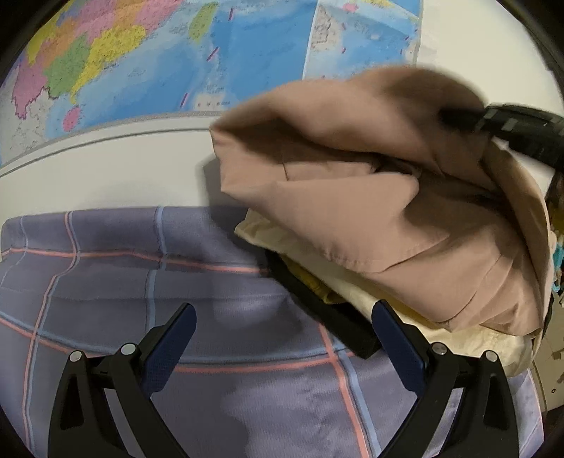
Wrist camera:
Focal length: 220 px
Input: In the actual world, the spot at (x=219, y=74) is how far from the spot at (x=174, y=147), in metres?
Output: 0.092 m.
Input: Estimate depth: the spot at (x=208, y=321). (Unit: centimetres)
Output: 18.4 cm.
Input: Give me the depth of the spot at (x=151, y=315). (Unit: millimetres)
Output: 173 mm.
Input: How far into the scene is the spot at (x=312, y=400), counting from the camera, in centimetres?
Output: 14.5 cm.
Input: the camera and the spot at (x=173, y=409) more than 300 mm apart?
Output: No.
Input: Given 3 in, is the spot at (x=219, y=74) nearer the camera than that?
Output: No.
